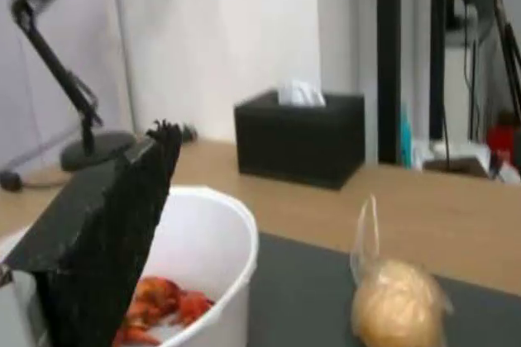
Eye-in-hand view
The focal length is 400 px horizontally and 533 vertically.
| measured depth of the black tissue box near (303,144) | 25.9 inches. |
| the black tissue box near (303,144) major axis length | 8.9 inches. |
